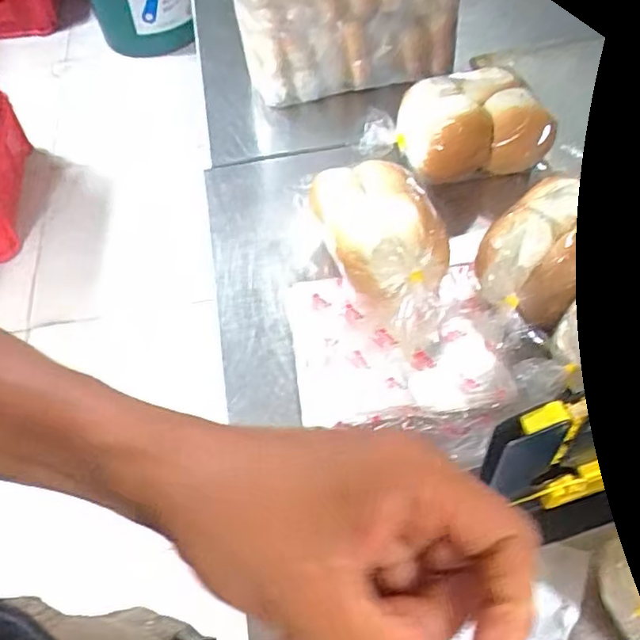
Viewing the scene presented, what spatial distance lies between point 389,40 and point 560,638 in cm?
65.8

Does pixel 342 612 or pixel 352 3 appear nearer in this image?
pixel 342 612

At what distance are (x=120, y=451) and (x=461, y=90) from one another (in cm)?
57.4

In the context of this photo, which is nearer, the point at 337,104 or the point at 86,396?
the point at 86,396

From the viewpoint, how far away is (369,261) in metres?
0.545

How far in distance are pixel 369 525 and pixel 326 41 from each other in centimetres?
69.8

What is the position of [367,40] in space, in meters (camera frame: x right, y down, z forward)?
(0.057, -0.340, 0.773)

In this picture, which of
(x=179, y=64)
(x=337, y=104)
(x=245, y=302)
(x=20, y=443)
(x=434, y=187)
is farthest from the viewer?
(x=179, y=64)

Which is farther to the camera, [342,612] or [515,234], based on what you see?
[515,234]

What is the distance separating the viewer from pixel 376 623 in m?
0.185

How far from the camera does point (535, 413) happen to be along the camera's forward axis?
38.9 cm

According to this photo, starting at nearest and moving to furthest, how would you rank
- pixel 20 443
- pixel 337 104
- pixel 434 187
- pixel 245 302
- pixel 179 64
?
1. pixel 20 443
2. pixel 245 302
3. pixel 434 187
4. pixel 337 104
5. pixel 179 64

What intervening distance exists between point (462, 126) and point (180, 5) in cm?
195.8

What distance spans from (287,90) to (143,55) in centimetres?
208.1

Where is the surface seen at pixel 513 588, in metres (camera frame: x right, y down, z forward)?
(0.060, 0.084, 0.198)

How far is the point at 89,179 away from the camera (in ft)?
6.647

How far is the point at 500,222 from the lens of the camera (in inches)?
22.60

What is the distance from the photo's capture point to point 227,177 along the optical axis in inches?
30.58

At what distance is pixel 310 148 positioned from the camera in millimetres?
792

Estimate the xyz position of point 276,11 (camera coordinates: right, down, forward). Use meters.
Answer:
(-0.051, -0.358, 0.739)

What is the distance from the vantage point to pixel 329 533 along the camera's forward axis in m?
0.194

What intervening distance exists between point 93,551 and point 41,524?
137 millimetres

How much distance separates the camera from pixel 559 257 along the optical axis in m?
0.539
